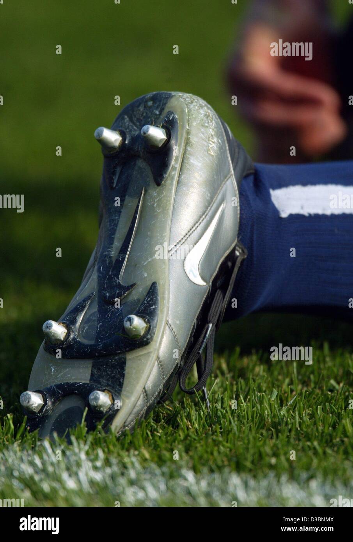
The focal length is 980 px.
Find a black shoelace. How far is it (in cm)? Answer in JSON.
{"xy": [208, 336], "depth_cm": 77.8}
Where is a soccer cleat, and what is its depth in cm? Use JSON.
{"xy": [146, 271], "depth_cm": 75.4}
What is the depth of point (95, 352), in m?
0.734
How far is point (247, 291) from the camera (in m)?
0.826
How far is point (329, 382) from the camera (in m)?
0.837
